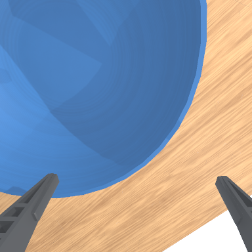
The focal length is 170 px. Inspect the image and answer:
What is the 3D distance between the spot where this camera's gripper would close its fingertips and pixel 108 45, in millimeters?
109

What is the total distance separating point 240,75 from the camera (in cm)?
15.1

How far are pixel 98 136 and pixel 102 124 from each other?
0.011 metres

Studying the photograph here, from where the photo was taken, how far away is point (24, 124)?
148 mm

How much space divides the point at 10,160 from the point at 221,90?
0.190 metres

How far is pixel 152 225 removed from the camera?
8.38 inches

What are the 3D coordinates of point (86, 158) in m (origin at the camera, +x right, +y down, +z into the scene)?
(-0.032, 0.026, 0.138)

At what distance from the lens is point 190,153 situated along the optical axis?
7.01 inches

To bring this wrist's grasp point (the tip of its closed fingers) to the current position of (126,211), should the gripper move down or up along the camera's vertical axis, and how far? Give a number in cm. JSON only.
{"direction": "down", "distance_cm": 7.5}

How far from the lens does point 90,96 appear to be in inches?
6.08

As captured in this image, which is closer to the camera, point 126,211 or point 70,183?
point 70,183

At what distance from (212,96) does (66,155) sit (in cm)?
14.5

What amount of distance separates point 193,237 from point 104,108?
1.679ft

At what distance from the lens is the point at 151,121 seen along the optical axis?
0.121 m

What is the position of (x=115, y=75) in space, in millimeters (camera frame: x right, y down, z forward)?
(-9, -44, 147)

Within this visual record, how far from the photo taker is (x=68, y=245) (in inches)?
8.82

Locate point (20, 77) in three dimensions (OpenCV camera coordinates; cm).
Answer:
(-9.1, -4.2, 14.8)

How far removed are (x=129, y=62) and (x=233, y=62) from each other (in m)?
0.095

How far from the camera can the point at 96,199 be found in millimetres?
199

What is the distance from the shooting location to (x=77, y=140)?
14.9cm

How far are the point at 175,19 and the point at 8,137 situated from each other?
5.91 inches

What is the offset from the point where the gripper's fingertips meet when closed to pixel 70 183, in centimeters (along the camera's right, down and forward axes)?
(-4.6, 1.2, 3.0)

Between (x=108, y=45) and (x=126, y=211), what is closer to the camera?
(x=108, y=45)
